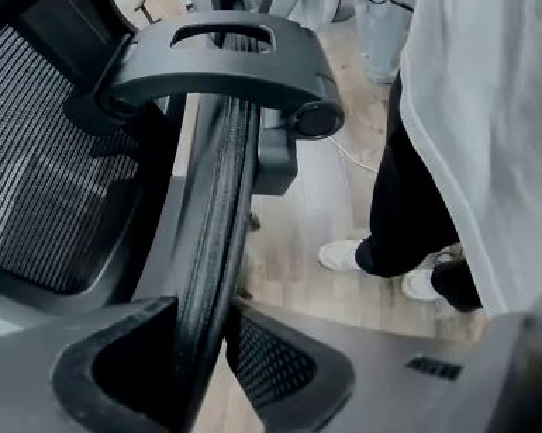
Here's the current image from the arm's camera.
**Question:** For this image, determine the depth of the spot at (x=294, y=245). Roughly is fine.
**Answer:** 36 inches

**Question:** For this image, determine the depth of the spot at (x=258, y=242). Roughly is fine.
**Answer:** 38 inches

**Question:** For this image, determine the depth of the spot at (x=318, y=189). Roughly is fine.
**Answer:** 38 inches

